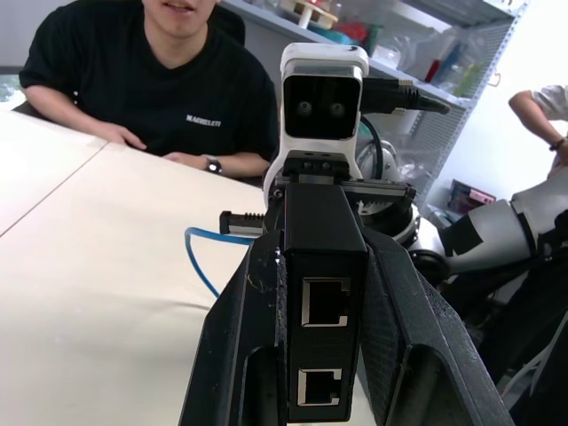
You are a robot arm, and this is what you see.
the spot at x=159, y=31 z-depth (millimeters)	753
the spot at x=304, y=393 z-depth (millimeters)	88
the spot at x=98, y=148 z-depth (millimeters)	631
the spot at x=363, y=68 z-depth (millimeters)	176
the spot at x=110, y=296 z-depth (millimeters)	320
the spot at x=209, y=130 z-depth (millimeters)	847
